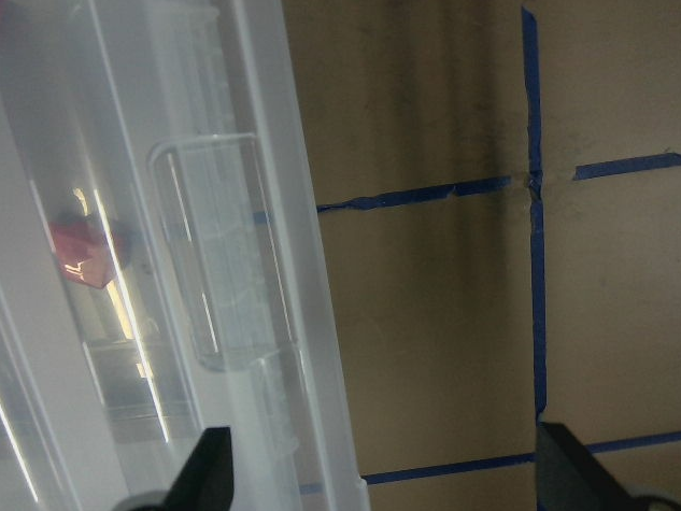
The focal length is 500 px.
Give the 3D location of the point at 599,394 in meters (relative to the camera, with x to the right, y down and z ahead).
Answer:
(0.215, 0.115, 0.409)

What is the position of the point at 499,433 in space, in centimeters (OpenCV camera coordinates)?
(13.4, 15.0, 41.8)

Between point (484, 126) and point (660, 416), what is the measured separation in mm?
293

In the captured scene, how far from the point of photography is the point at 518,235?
36.8 centimetres

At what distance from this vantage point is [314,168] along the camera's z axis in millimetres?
352

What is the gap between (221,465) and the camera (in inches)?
5.24

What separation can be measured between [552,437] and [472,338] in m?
0.263

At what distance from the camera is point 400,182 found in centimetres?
35.6

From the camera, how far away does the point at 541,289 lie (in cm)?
38.1

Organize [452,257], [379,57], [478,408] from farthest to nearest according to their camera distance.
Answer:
[478,408] → [452,257] → [379,57]

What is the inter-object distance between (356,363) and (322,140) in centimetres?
17.5

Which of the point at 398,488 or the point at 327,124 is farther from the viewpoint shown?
the point at 398,488

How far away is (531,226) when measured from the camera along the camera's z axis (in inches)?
14.43

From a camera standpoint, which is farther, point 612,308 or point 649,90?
point 612,308

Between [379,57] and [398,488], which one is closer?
[379,57]

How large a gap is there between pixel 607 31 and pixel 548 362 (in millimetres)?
247

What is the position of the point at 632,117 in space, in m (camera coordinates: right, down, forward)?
(0.205, -0.097, 0.345)

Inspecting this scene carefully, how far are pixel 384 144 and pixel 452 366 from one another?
18.4cm

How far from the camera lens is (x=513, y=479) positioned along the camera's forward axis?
17.00 inches

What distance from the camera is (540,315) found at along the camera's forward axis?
1.271ft

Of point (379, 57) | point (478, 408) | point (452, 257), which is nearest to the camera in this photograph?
point (379, 57)

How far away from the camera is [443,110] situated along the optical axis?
0.342 metres

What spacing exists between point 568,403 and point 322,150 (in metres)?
0.290
